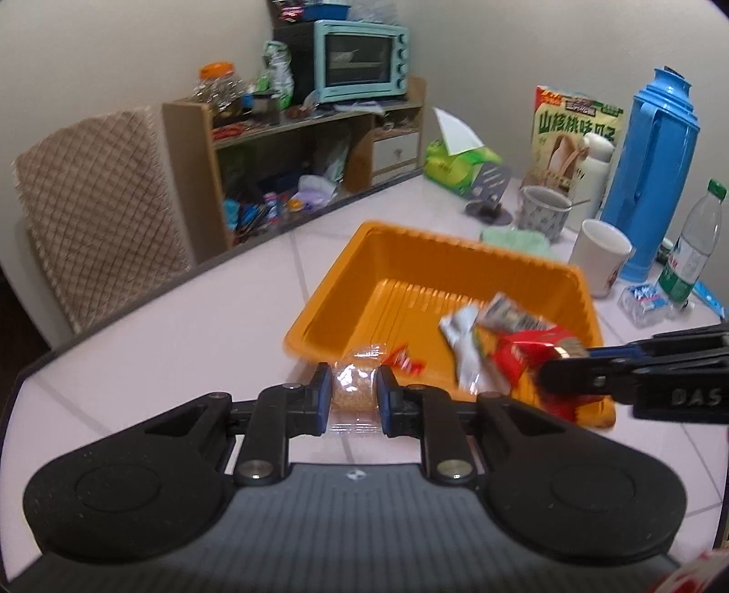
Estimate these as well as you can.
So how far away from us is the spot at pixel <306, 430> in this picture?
In camera coordinates, the spot at pixel <306, 430> has a depth of 9.6 cm.
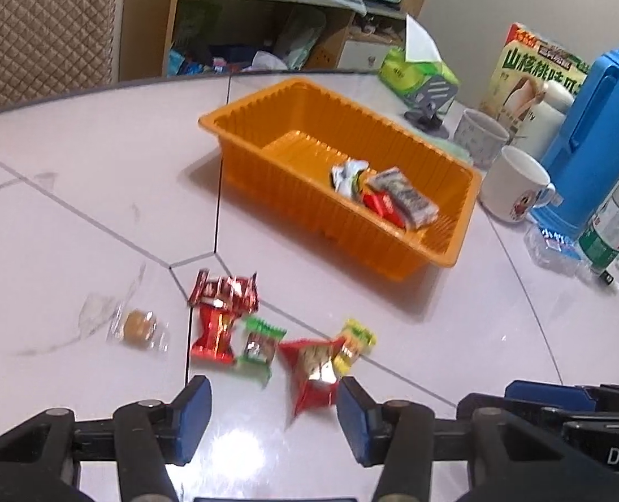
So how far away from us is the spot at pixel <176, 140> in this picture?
In camera coordinates, the spot at pixel <176, 140> has a depth of 47.4 cm.
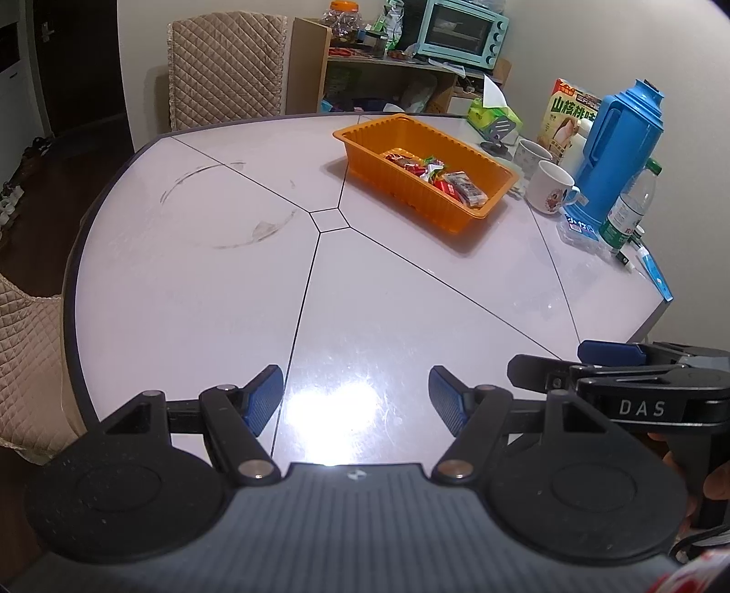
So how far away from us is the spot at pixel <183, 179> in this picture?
In camera coordinates, the spot at pixel <183, 179> has a depth of 49.4 cm.
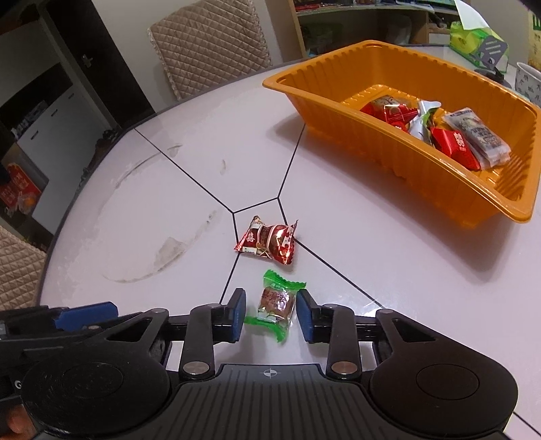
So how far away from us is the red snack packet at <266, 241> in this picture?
In camera coordinates, the red snack packet at <266, 241> has a depth of 19.4 cm.
